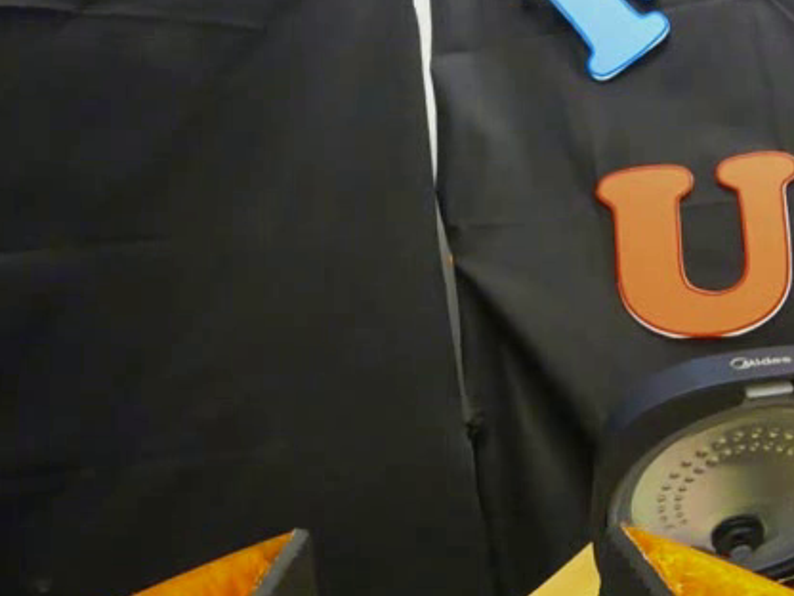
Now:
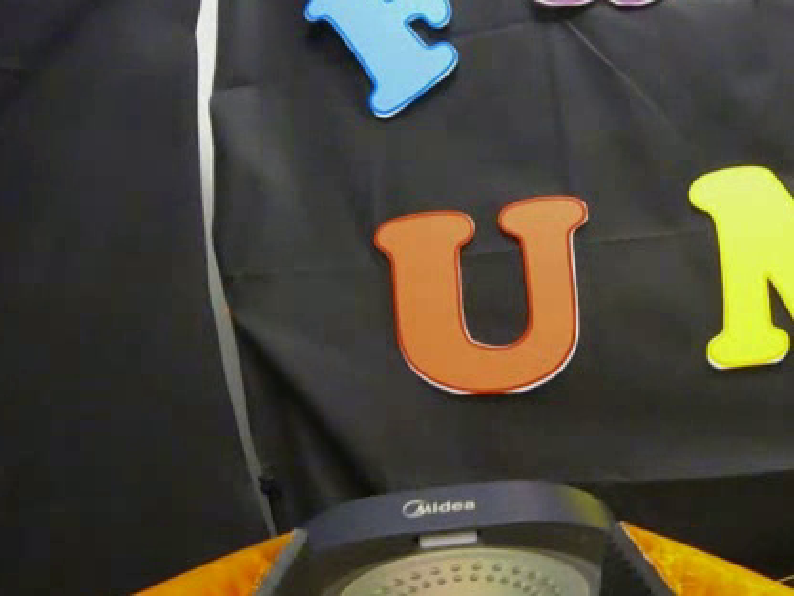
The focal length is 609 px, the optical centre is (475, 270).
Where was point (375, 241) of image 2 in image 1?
[597, 193]
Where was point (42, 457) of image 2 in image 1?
[266, 389]
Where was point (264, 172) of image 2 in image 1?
[487, 130]
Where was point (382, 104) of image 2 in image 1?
[600, 67]
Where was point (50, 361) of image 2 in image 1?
[283, 297]
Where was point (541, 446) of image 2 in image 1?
hidden
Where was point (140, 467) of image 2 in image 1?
[358, 403]
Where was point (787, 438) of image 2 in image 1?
out of view
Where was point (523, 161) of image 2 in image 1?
[737, 120]
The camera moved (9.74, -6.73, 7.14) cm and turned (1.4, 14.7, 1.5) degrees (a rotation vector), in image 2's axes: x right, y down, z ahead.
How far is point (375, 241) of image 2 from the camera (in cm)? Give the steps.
Same point in image 1: (597, 193)
Lens distortion: too large to triangulate
Depth by eye ≈ 91.1 cm
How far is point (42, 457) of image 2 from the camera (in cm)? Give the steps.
Same point in image 1: (266, 389)
Lens distortion: too large to triangulate
Depth by eye ≈ 63.8 cm
